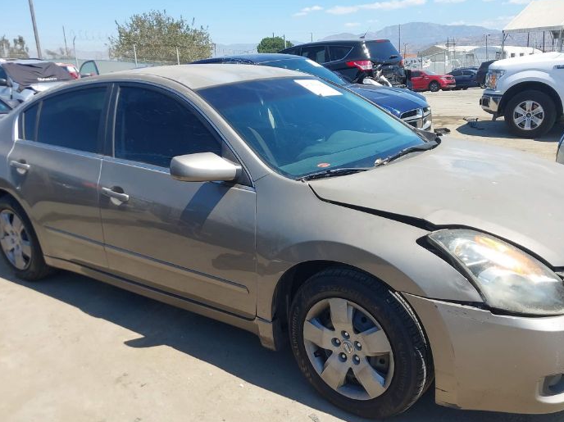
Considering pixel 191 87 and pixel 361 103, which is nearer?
pixel 191 87

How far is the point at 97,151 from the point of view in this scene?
145 inches

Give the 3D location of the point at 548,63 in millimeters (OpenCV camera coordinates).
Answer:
(4505, -2492, 9192)

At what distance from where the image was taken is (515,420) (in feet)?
8.48

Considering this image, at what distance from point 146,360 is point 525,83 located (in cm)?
858

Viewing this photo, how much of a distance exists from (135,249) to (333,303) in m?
1.44

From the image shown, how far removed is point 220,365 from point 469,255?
167 cm

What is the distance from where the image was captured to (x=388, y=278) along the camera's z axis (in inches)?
92.4

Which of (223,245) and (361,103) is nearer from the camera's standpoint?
(223,245)

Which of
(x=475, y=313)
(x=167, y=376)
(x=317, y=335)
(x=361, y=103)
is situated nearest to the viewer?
(x=475, y=313)

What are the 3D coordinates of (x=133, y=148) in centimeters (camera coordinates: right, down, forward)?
(-93, -39, 350)

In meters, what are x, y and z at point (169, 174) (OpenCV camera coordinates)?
(-0.65, -0.21, 3.24)

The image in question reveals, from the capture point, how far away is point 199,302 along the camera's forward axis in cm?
323

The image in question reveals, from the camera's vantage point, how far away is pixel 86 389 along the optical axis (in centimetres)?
308

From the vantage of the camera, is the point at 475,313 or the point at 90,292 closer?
the point at 475,313

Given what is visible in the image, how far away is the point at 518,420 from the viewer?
102 inches

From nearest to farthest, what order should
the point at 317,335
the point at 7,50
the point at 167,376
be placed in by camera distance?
the point at 317,335 < the point at 167,376 < the point at 7,50

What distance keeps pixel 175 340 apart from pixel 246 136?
1420 millimetres

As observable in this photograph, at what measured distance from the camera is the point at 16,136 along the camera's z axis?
14.4 feet

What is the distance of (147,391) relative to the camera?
302 cm

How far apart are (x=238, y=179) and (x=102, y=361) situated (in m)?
1.43

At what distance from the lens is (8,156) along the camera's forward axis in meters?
4.33

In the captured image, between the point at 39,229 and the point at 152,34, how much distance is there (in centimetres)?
4645
